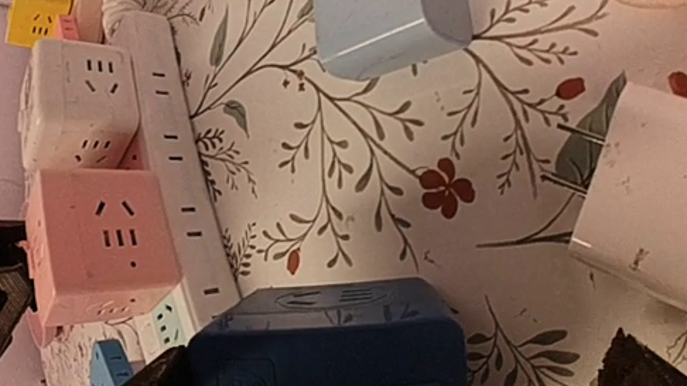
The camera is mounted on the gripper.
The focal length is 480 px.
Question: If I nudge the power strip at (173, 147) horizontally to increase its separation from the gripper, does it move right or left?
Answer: left

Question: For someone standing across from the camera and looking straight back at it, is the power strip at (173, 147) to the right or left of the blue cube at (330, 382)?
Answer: right

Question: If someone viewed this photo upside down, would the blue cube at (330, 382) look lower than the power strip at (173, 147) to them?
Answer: no

